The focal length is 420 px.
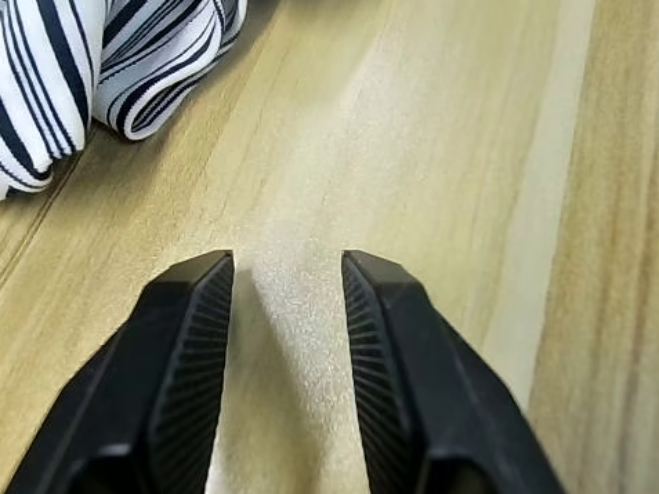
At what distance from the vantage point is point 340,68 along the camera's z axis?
14.4cm

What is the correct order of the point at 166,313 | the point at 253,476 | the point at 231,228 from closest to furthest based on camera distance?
1. the point at 166,313
2. the point at 253,476
3. the point at 231,228

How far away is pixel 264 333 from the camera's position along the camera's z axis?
0.359 feet

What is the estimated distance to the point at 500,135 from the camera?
0.13 metres

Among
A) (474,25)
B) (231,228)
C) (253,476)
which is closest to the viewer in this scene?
(253,476)

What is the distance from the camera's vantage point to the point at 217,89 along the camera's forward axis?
14.3cm

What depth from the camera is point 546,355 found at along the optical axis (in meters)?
0.10

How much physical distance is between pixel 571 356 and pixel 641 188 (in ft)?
0.17

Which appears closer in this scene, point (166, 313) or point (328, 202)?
point (166, 313)

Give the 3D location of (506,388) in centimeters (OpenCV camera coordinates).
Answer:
(2.5, 2.0, 6.1)

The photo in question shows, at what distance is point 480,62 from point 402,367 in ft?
0.39

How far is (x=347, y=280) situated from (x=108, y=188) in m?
0.09

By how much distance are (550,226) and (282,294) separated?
0.248ft

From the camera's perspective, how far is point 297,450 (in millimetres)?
98

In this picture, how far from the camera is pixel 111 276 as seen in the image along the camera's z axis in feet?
0.40

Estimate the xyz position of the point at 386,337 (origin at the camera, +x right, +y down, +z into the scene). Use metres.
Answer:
(0.009, 0.014, 0.066)

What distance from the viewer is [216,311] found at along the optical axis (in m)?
0.08

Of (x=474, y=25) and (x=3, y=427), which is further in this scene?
(x=474, y=25)

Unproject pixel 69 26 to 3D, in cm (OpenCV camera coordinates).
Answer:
(-7.2, -6.1, 11.0)

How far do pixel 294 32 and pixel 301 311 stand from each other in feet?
0.34

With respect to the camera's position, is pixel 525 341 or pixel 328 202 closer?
pixel 525 341

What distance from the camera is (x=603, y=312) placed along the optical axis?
0.355ft

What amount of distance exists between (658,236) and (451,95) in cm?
6.8
